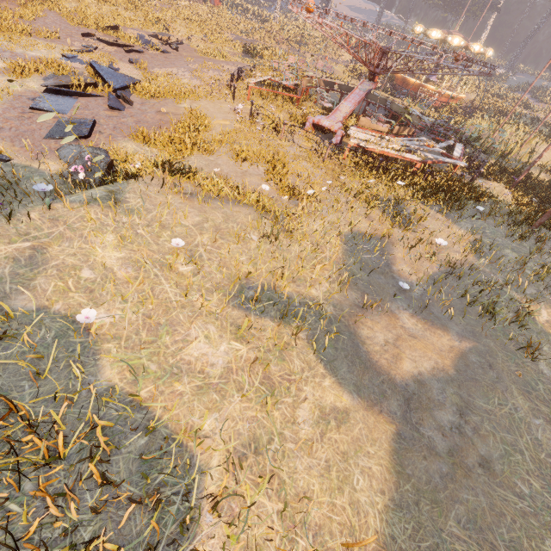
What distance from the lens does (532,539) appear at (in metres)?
3.09

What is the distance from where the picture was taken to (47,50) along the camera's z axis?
42.3 ft

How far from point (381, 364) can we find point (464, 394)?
4.53 ft

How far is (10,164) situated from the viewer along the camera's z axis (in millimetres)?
6711

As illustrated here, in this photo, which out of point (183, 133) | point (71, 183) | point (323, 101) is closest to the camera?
point (71, 183)

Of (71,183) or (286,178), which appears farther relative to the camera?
(286,178)

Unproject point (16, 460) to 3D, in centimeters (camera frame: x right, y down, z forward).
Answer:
(-220, 157, 234)

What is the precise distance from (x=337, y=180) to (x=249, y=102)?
7430 millimetres

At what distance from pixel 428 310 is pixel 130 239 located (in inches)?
235

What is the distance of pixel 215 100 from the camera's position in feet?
41.3

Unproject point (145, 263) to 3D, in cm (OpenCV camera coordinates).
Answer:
(-201, -18, 425)

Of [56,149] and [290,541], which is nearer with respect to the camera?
[290,541]

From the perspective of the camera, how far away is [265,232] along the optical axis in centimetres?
605

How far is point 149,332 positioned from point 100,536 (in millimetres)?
1954

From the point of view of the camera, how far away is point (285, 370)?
152 inches

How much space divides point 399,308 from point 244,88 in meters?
15.1

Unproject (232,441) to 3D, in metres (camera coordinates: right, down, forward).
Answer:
(-0.44, 1.67, 2.77)

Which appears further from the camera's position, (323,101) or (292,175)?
(323,101)

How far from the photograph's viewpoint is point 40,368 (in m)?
2.99

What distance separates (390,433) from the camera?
363cm

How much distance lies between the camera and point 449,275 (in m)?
6.80

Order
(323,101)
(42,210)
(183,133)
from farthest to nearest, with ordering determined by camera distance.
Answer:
(323,101), (183,133), (42,210)

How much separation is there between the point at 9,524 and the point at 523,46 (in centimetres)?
8165
